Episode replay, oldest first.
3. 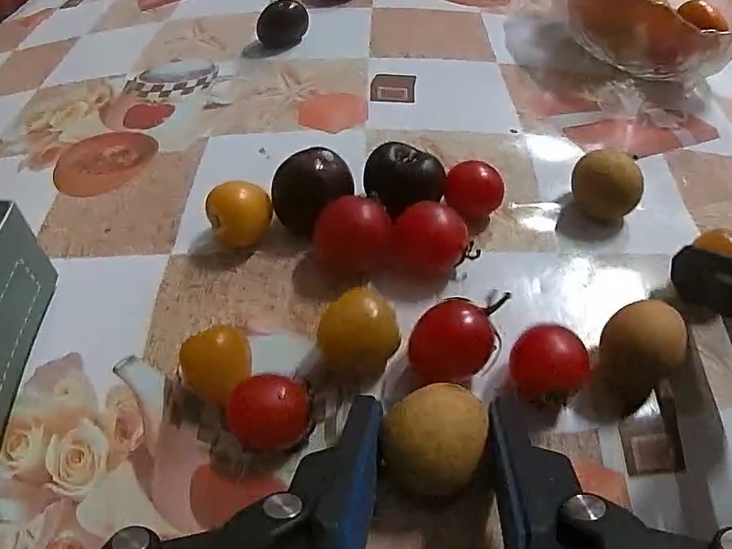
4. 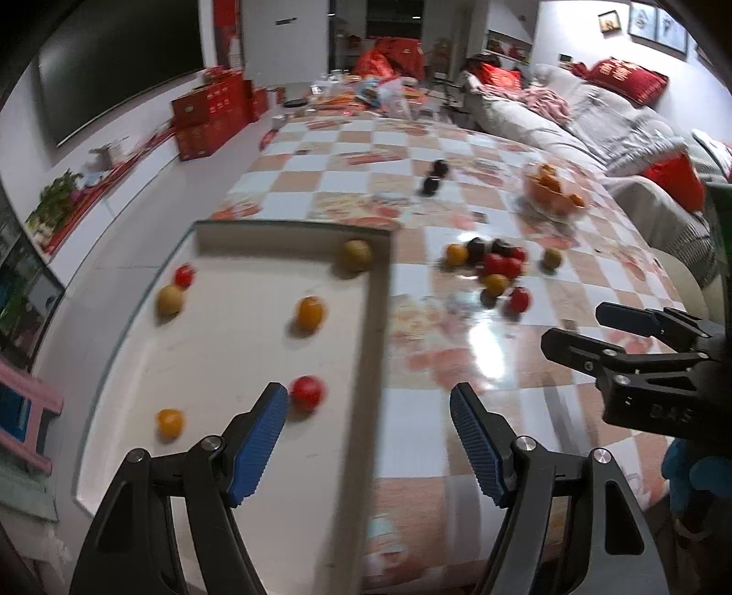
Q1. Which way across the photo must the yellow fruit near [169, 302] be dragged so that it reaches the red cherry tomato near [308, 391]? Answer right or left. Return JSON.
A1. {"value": "right"}

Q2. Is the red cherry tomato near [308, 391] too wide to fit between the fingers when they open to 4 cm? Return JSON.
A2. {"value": false}

